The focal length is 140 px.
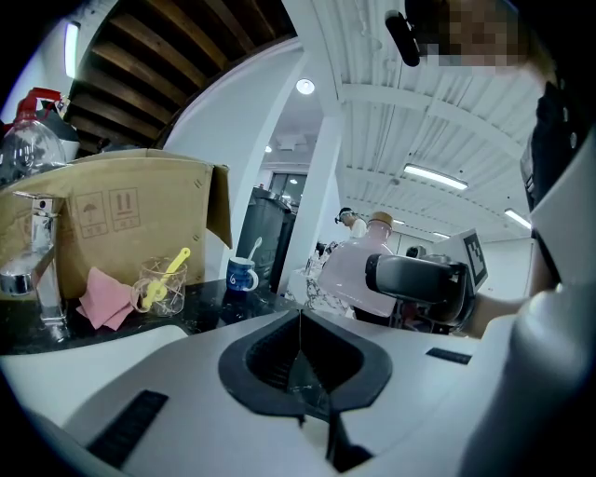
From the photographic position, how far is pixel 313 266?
1232mm

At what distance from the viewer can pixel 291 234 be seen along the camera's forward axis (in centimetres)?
168.0

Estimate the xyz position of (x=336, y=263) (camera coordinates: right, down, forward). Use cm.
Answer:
(3.6, 2.2, 12.8)

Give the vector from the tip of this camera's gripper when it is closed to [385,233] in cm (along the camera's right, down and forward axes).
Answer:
(8.5, -6.0, 2.6)

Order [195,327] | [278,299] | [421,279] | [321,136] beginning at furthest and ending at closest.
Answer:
[321,136] → [278,299] → [195,327] → [421,279]

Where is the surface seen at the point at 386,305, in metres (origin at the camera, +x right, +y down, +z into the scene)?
(0.075, 0.056, 0.102)

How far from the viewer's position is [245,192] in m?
0.699

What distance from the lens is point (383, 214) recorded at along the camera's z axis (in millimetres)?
140

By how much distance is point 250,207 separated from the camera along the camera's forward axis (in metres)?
0.932

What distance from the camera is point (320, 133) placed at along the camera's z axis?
145.9 cm

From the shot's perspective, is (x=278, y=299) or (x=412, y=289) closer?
(x=412, y=289)

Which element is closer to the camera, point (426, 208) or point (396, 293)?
point (396, 293)

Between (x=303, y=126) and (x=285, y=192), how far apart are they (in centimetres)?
187.0

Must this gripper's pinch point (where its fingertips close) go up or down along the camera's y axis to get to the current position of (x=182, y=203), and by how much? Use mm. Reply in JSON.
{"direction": "up", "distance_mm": 125}

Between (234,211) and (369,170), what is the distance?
3.177m

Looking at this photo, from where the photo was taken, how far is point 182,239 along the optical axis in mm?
255

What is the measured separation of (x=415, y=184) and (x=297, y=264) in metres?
3.268

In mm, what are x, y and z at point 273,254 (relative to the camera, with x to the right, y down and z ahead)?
(-222, 137, 1253)

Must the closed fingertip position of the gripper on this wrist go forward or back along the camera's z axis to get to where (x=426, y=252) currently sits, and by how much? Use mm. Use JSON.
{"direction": "forward", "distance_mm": 38}

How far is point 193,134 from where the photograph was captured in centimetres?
94.4

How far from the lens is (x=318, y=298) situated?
93.8 centimetres

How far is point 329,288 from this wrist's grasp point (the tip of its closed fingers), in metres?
0.025

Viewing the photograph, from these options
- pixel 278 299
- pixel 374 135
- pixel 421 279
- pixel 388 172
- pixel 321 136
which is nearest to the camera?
pixel 421 279

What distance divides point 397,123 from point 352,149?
100.5 cm

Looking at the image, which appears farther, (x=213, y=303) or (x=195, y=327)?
(x=213, y=303)

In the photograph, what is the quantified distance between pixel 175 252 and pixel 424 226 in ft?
16.899

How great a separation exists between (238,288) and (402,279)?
0.373 metres
